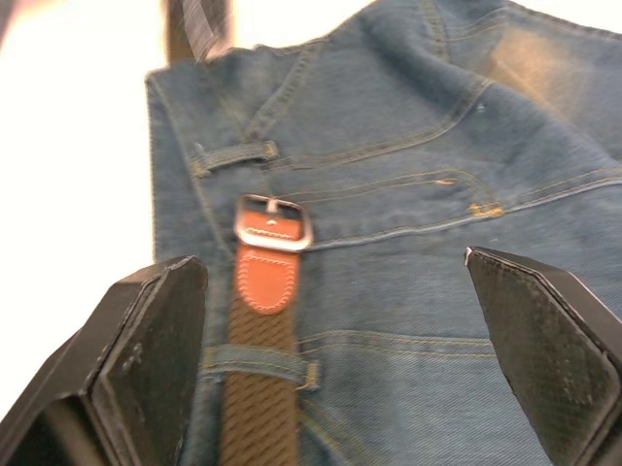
Given the denim shorts and the belt, the farther one from the lens is the denim shorts.
The width across the buckle works out to 4.0 cm.
As the crow flies, the belt at (259, 424) to the buckle at (249, 238) is 8.5 cm.
Looking through the camera, the buckle is about 19.3 cm away.
